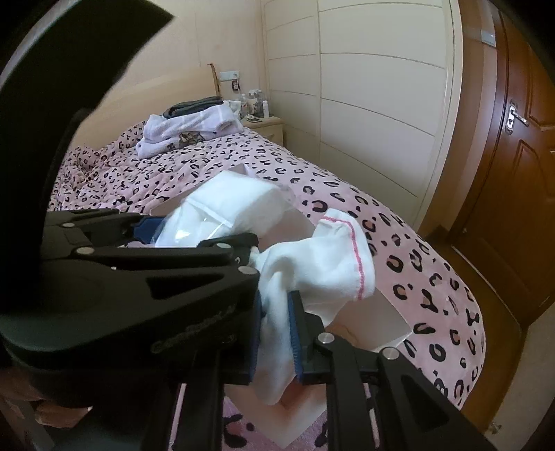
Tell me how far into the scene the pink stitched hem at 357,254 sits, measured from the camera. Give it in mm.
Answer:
110 millimeters.
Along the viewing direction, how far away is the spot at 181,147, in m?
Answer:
0.864 meters.
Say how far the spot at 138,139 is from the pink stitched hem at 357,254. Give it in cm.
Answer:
135.9 centimeters.
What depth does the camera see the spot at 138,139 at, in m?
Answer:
0.986 meters.
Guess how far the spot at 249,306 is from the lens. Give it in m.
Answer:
0.076 meters.
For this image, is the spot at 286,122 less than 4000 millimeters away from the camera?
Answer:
Yes.
